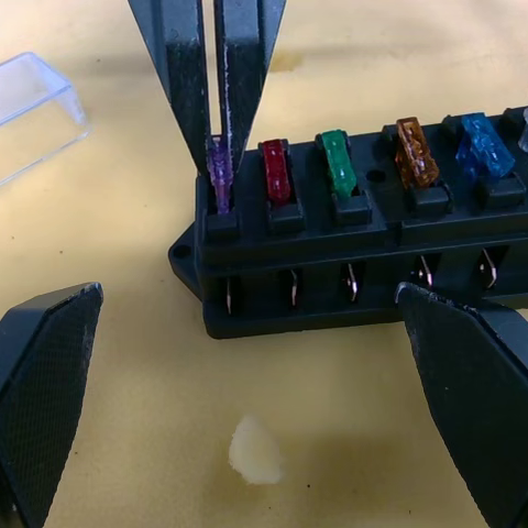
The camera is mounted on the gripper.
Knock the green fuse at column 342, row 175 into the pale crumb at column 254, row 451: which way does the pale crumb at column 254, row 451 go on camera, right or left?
left
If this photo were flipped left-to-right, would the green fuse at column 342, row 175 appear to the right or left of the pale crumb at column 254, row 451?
left
